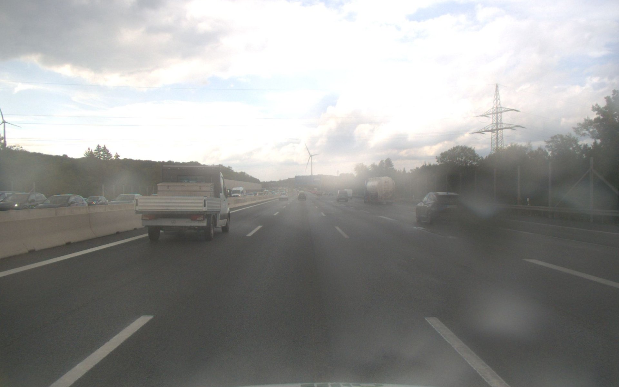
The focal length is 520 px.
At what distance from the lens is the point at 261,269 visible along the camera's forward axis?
1067 centimetres

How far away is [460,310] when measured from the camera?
6.94 meters

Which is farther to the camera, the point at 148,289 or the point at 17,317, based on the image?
the point at 148,289

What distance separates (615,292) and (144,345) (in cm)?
720

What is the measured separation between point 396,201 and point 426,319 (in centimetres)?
6600

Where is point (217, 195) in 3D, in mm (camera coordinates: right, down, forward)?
(-3272, 154, 17497)

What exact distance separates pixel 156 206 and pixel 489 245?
10.1 meters

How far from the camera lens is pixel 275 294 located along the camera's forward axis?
802cm

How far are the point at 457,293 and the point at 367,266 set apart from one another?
3264 millimetres

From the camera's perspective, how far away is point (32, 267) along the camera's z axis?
10.8 meters

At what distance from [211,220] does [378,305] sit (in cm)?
998

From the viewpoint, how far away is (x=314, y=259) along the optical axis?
40.0 feet

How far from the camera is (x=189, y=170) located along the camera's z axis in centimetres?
1616

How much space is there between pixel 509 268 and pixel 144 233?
9.68 metres

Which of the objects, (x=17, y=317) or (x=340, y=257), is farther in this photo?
(x=340, y=257)

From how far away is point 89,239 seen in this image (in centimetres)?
1624

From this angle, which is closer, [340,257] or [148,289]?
[148,289]

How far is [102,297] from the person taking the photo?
762 centimetres

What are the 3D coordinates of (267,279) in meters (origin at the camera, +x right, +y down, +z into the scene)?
(-0.85, 1.53, 9.40)

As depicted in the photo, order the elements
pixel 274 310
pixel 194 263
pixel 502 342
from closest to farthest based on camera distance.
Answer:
pixel 502 342 → pixel 274 310 → pixel 194 263

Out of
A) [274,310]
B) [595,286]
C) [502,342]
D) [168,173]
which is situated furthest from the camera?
[168,173]

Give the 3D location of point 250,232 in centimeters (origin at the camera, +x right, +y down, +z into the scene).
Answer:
(-259, 160, 2093)

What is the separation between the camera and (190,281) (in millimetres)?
9141
